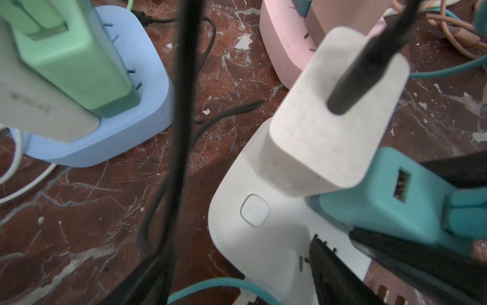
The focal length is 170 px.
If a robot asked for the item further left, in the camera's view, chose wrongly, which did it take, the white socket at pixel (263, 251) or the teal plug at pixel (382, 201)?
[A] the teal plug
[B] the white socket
A

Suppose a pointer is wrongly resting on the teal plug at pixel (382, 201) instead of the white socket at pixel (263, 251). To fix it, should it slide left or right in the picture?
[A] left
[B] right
A

